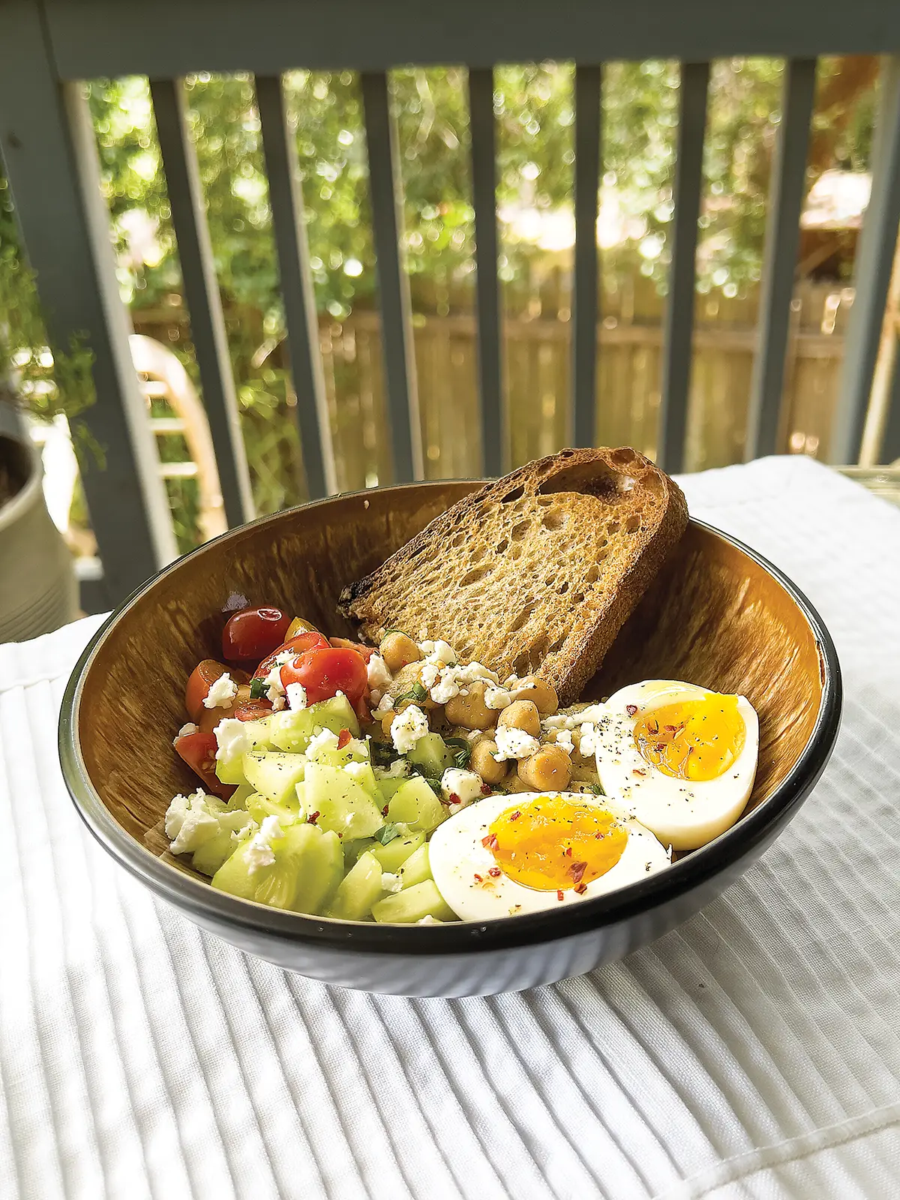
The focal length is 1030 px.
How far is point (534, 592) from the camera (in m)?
0.351
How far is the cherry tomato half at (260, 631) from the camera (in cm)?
32.4
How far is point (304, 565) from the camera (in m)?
0.285
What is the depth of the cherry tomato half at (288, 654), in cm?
30.6
